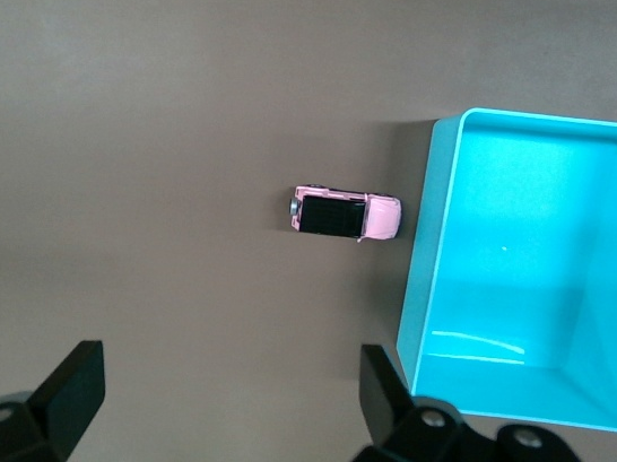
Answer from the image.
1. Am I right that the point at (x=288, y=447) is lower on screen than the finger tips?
Yes
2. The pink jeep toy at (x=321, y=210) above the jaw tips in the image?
Yes
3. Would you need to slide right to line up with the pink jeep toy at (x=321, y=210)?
Yes
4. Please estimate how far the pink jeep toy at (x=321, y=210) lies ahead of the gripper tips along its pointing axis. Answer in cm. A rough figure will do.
32
